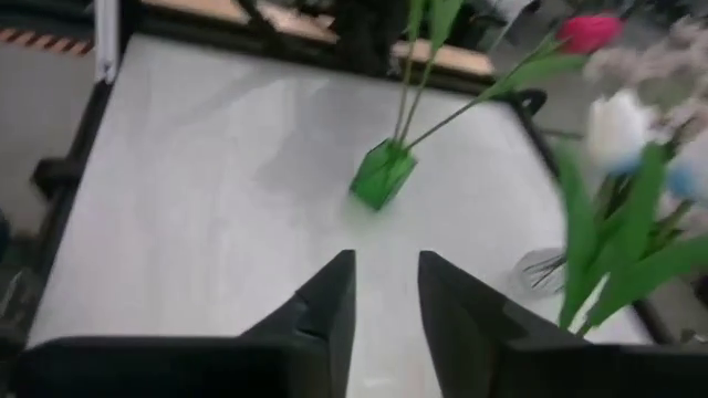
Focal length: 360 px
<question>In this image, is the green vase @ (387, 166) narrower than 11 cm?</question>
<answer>yes</answer>
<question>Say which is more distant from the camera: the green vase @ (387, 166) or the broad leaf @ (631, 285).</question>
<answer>the green vase</answer>
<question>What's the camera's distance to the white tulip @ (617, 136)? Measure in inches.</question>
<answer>roughly 8 in</answer>
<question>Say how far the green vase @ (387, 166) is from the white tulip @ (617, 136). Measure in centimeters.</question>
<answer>roughly 27 cm</answer>
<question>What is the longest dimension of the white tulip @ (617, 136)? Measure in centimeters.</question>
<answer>roughly 5 cm</answer>
